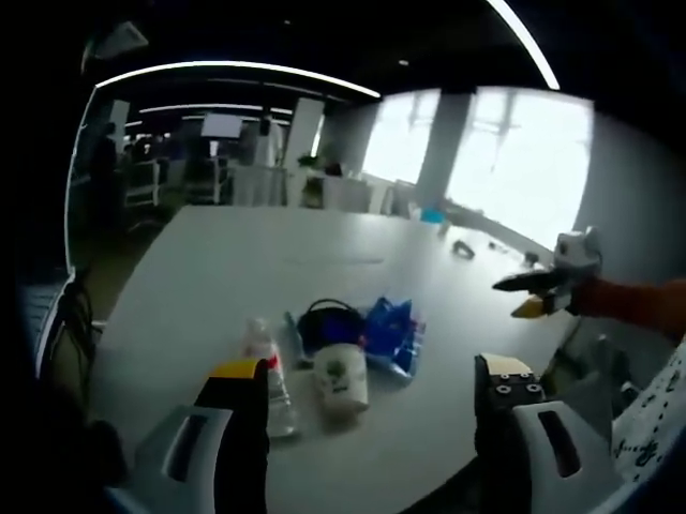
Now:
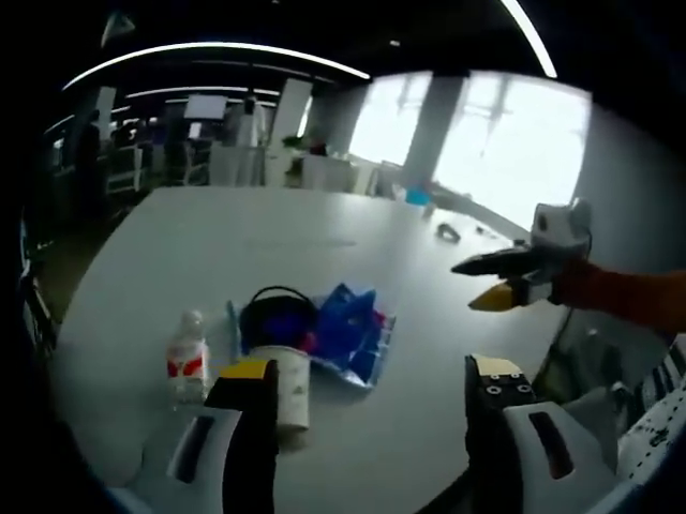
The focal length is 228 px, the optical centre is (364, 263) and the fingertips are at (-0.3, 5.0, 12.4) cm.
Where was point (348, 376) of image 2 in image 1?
[394, 368]
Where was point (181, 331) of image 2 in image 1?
[249, 336]
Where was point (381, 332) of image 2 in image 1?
[414, 335]
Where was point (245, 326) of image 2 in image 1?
[305, 331]
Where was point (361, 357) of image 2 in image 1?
[402, 354]
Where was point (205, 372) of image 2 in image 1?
[279, 368]
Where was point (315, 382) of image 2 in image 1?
[370, 372]
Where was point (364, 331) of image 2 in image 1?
[404, 333]
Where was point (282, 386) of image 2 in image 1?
[350, 373]
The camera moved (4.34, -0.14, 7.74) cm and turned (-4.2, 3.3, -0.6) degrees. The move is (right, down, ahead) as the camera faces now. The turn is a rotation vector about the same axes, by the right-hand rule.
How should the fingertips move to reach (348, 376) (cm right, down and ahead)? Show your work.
In image 1: (394, 368)
Lens distortion: too large to triangulate
Estimated depth: about 24.1 cm
Right of the camera: about -1.8 cm
Down from the camera: about 13.1 cm
From the fingertips = (right, down, depth) - fingertips = (-1.8, 13.1, 24.1) - (-0.3, 5.0, 12.4) = (-1.5, 8.1, 11.7) cm
Between the fingers? no
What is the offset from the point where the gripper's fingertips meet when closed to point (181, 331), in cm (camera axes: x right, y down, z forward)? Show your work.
In image 1: (249, 336)
Lens distortion: too large to triangulate
Estimated depth: about 19.4 cm
Right of the camera: about -21.4 cm
Down from the camera: about 7.9 cm
From the fingertips = (right, down, depth) - fingertips = (-21.4, 7.9, 19.4) - (-0.3, 5.0, 12.4) = (-21.1, 2.9, 7.0) cm
Between the fingers? no
